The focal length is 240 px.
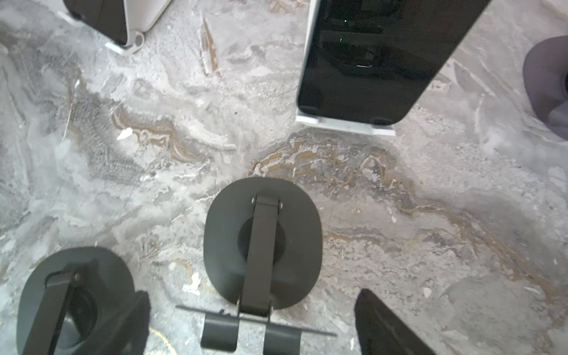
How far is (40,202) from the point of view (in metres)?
0.161

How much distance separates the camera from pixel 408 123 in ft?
0.642

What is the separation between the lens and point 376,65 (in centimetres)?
13.7

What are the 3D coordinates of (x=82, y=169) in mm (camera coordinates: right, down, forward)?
(-155, -6, 168)

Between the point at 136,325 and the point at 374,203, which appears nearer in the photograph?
the point at 136,325

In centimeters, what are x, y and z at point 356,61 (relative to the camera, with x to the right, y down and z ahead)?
(3.8, -6.0, 13.5)

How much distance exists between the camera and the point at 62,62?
0.179 meters

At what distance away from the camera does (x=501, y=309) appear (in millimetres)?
180

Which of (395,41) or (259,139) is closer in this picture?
(395,41)

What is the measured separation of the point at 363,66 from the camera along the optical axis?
0.453 ft

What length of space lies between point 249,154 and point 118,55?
139 mm

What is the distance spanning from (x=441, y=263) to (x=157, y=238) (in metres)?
0.196

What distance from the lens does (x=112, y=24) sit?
0.534 feet

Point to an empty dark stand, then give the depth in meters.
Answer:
[262,249], 0.149 meters

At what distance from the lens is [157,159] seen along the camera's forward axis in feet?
0.572

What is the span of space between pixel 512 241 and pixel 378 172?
0.095 metres

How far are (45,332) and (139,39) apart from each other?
0.664 ft

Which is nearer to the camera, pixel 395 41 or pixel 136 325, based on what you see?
pixel 136 325
